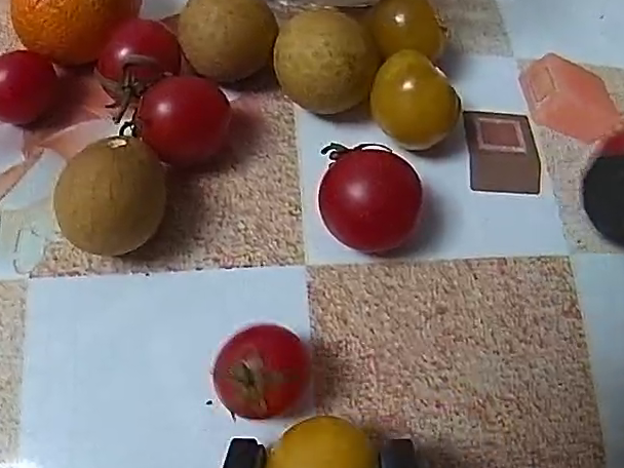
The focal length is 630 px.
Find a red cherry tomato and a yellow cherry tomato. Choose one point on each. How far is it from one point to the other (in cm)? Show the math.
Red cherry tomato: pixel (369, 199), depth ≈ 13.3 cm
Yellow cherry tomato: pixel (324, 463), depth ≈ 11.0 cm
Gap in the image plane ≈ 5.1 cm
Depth gap = 13.3 - 11.0 = 2.3 cm
Distance = √(gap in the image plane² + depth gap²) = √(5.1² + 2.3²) = 5.6 cm
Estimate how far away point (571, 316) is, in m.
0.146
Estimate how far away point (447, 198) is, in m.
0.154
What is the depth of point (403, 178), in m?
0.134
